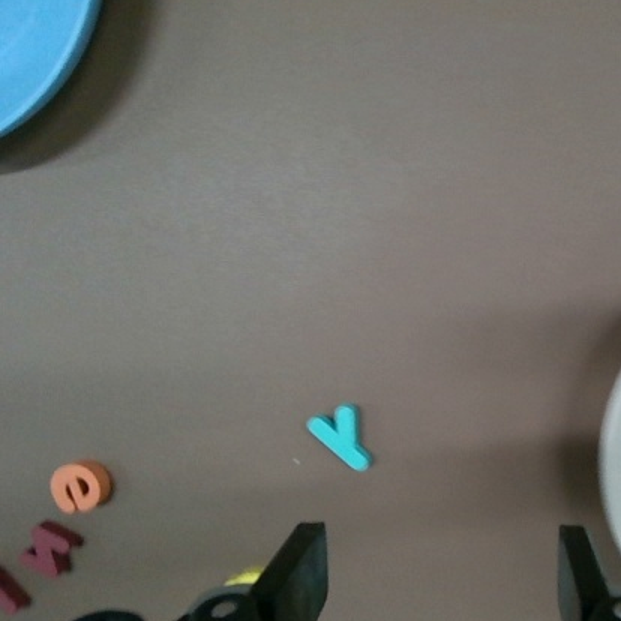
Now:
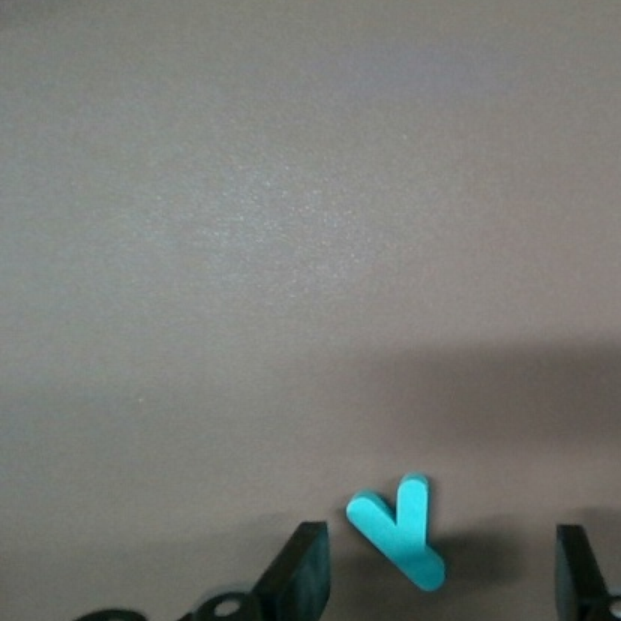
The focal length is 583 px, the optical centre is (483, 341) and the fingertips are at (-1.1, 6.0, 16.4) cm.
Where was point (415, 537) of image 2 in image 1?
[348, 439]
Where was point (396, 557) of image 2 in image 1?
[338, 451]
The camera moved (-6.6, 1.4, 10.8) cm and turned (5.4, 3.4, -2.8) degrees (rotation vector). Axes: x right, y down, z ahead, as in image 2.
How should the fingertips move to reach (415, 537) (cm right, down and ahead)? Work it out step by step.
Same point in image 1: (348, 439)
Lens distortion: small
Corrected for the turn = (348, 439) rotated by (-5.4, -3.4, 2.8) degrees = (302, 491)
Disparity in x = 302 - 415 = -113 px
Pixels from centre = 302 - 483 = -181 px
Depth = (focal length · move right - pixels from centre · move ahead) / disparity = (583 · (-6.6) - (-181) · 10.8) / (-113) = (-3847.8 - (-1954.8)) / (-113) = -1893 / (-113) = 16.8 cm
Right of the camera = (x - centre x) · depth / focal length = (415 - 483) · 16.8 / 583 = -2.0 cm
Down from the camera = (y - centre y) · depth / focal length = (537 - 341) · 16.8 / 583 = 5.6 cm
From the fingertips = (right, down, depth) - fingertips = (-2.0, 5.6, 16.8) - (-1.1, 6.0, 16.4) = (-0.9, -0.4, 0.4) cm
If I closed now, would that point be between the fingertips? yes
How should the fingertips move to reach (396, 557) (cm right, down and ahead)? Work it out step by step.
Same point in image 1: (338, 451)
Lens distortion: small
Corrected for the turn = (338, 451) rotated by (-5.4, -3.4, 2.8) degrees = (290, 503)
Disparity in x = 290 - 396 = -106 px
Pixels from centre = 290 - 483 = -193 px
Depth = (focal length · move right - pixels from centre · move ahead) / disparity = (583 · (-6.6) - (-193) · 10.8) / (-106) = (-3847.8 - (-2084.4)) / (-106) = -1763.4 / (-106) = 16.6 cm
Right of the camera = (x - centre x) · depth / focal length = (396 - 483) · 16.6 / 583 = -2.5 cm
Down from the camera = (y - centre y) · depth / focal length = (557 - 341) · 16.6 / 583 = 6.2 cm
From the fingertips = (right, down, depth) - fingertips = (-2.5, 6.2, 16.6) - (-1.1, 6.0, 16.4) = (-1.4, 0.2, 0.2) cm
If I closed now, would that point be between the fingertips? yes
